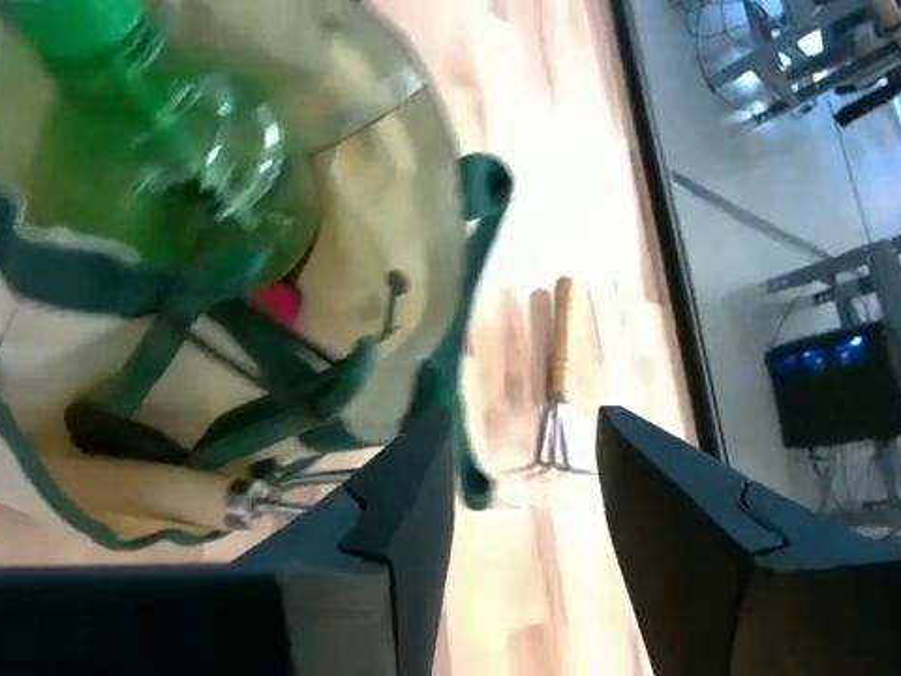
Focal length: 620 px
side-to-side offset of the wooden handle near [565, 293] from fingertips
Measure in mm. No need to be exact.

About 53 mm to the right, I think.

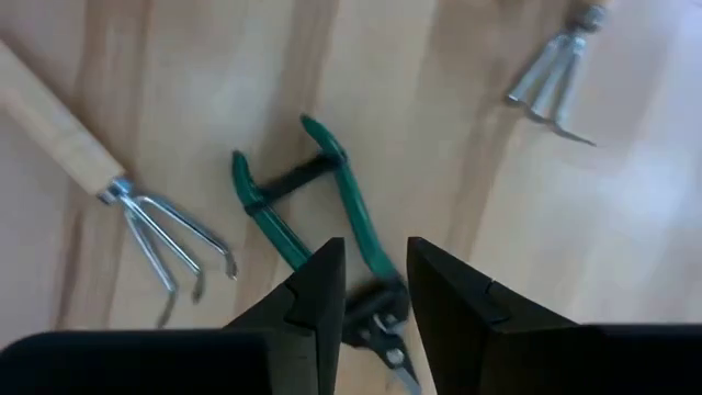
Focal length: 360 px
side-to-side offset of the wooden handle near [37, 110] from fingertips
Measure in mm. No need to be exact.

About 135 mm to the left, I think.

